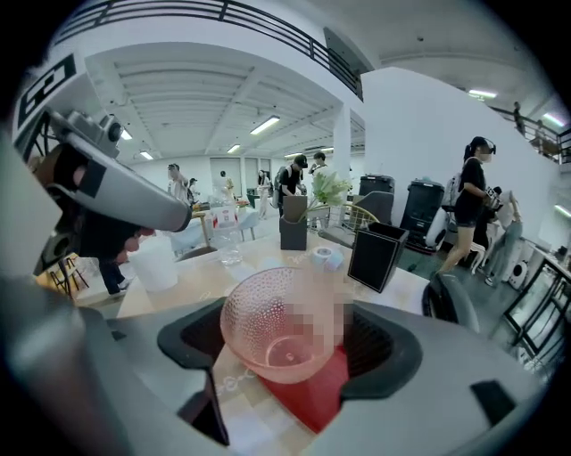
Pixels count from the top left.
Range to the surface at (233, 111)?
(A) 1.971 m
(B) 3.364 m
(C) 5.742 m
A
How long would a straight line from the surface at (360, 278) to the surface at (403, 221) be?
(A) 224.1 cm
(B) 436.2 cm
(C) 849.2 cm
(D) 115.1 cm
A
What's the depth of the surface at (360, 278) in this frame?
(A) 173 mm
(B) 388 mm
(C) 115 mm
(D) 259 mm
D
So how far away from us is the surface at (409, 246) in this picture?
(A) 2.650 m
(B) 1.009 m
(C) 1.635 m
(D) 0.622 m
C
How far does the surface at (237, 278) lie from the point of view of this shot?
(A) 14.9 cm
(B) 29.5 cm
B
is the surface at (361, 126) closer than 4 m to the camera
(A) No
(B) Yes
B
